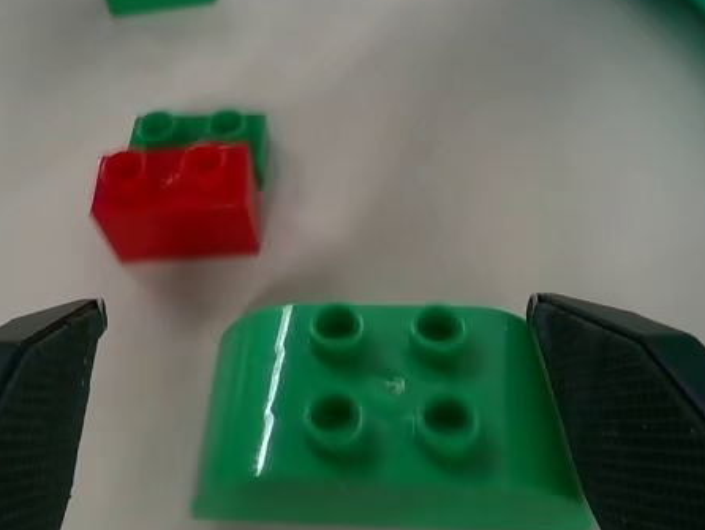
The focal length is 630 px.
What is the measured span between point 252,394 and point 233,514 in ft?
0.07

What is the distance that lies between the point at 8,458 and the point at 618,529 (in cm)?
7.2

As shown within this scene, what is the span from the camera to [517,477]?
88 millimetres

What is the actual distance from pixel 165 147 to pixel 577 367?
0.09 metres

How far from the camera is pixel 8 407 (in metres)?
0.06

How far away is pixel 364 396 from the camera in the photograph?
0.09m

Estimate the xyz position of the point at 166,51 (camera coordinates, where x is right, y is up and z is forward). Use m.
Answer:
(-0.054, 0.062, 0.177)

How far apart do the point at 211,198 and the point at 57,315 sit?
42mm

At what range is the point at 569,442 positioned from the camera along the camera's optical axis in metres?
0.09

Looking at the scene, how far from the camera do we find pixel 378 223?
141mm

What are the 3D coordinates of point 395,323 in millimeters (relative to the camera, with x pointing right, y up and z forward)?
(7, -9, 98)

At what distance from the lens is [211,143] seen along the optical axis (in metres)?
0.14

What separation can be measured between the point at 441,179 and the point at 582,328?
0.07m

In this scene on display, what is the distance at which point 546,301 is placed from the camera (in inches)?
3.98

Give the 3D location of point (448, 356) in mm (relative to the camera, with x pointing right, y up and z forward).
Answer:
(14, -13, 94)

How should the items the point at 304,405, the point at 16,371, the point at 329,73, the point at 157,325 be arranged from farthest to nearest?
the point at 329,73 > the point at 157,325 > the point at 304,405 > the point at 16,371

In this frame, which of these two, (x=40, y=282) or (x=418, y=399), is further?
(x=40, y=282)

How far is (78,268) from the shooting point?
136mm

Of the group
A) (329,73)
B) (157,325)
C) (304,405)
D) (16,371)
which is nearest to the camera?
(16,371)

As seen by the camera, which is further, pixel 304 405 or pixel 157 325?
pixel 157 325

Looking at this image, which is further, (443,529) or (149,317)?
(149,317)

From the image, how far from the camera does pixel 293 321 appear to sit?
0.10 m
